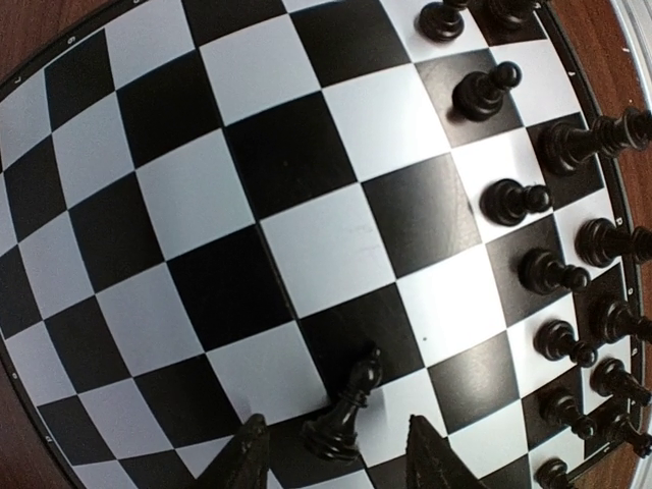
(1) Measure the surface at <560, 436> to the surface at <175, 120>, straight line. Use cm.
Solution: around 19.5 cm
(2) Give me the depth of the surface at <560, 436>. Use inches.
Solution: around 4.5 in
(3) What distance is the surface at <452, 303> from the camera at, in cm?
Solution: around 10.5 cm
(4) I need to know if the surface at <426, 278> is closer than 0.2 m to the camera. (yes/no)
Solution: yes
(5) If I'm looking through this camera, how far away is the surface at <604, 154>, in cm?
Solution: around 8.0 cm
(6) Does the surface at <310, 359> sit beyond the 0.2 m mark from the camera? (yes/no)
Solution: no
